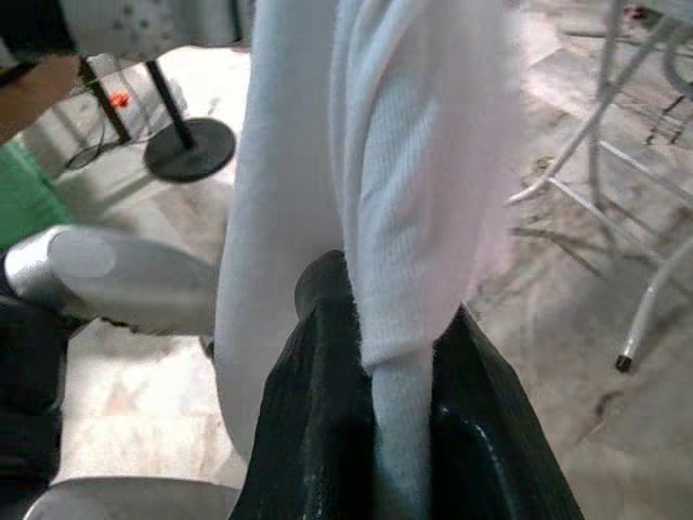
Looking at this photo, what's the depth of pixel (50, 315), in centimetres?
34.4 centimetres

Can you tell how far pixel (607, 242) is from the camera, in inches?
41.9 inches

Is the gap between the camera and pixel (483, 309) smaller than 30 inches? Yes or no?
no

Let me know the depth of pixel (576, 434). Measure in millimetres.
843 millimetres

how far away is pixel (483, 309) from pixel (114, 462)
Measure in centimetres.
82.6 centimetres

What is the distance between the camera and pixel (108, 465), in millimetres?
885 millimetres

